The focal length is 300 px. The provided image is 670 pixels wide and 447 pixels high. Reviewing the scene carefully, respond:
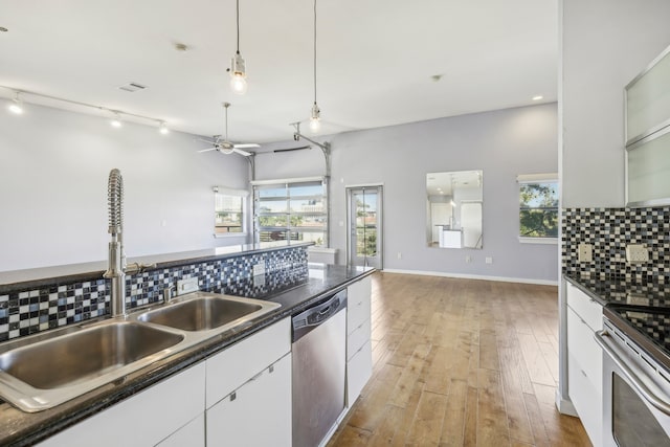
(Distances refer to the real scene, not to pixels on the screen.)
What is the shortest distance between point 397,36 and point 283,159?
5338 millimetres

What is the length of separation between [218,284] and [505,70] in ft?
15.0

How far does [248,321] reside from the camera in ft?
3.71

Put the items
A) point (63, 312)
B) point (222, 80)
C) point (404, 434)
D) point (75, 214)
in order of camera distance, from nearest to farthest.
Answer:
point (63, 312) < point (404, 434) < point (222, 80) < point (75, 214)

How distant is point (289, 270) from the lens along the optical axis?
7.35 ft

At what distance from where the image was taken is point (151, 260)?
1.53 m

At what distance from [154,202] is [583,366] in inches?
287

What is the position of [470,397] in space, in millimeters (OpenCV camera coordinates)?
(970, 1244, 2143)

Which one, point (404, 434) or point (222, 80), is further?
point (222, 80)

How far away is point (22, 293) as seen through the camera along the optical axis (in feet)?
3.32

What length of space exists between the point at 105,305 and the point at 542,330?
13.0 ft

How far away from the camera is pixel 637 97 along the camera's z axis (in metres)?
1.79

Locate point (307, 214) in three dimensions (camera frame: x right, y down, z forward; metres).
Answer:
(-0.73, -0.25, 7.85)

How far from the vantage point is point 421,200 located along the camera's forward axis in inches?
249

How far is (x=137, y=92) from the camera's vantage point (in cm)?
477

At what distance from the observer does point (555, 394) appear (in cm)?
213

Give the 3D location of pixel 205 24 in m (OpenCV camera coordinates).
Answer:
(-1.33, -2.05, 3.09)

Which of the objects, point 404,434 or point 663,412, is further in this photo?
point 404,434

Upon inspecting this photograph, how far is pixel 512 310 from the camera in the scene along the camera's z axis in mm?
4035

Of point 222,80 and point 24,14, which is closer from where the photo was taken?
point 24,14

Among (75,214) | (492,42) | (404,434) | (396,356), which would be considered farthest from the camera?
(75,214)

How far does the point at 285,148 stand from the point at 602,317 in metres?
7.60

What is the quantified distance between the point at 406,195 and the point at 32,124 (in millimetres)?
6833
